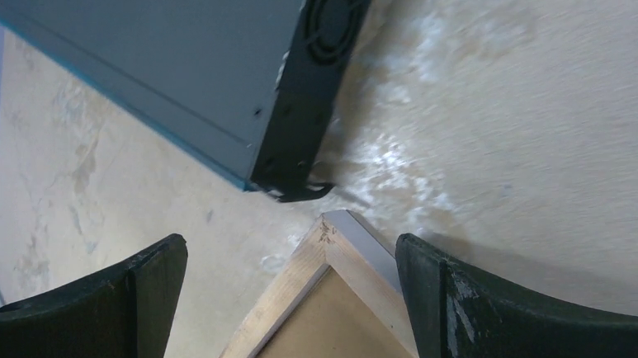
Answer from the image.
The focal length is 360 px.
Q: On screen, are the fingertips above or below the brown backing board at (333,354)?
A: above
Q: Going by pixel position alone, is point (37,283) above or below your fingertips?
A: below
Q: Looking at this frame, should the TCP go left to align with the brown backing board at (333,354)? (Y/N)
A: N
